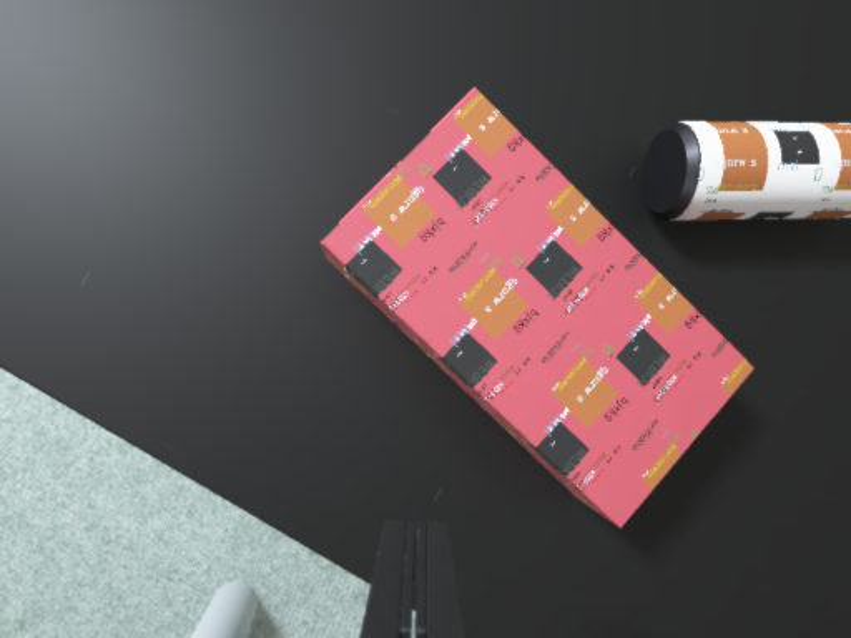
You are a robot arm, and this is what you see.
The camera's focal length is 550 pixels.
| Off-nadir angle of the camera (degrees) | 8 |
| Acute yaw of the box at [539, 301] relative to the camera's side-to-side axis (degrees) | 43 |
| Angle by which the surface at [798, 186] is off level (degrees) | 35 |
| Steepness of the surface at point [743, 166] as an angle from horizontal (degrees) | 12 |
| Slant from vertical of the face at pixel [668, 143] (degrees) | 0 |
